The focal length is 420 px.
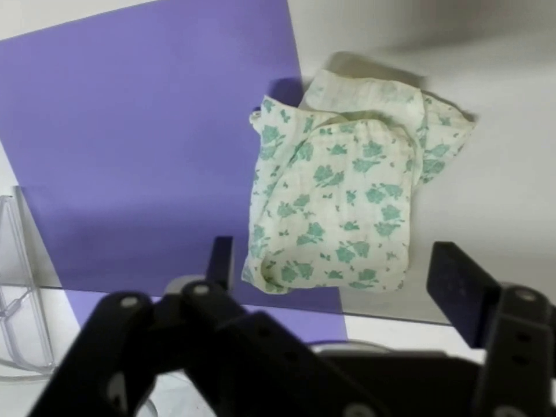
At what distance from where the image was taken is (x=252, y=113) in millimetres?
336

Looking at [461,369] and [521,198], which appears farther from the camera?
[521,198]

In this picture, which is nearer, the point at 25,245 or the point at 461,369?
the point at 461,369

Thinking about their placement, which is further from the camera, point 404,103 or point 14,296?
point 14,296

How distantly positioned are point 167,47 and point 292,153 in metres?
0.126

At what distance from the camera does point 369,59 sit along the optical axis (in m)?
0.321

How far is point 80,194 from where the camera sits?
0.368m

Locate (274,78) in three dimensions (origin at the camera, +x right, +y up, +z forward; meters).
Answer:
(-0.003, 0.100, 0.327)

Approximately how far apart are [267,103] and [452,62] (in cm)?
13.9

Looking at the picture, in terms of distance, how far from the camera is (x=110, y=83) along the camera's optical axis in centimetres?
33.2

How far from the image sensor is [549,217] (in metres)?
0.361

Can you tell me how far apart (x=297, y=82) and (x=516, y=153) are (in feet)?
0.590

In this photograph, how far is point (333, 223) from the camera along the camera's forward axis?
33.2 centimetres

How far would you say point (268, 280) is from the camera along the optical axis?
34.9cm

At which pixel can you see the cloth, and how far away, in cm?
[340, 209], 33.0 cm

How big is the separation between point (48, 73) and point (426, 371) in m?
0.351

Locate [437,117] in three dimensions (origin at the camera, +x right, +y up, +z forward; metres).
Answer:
(0.118, 0.068, 0.324)

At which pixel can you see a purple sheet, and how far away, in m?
(132, 145), 0.350 m

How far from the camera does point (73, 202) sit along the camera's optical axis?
37.1 cm
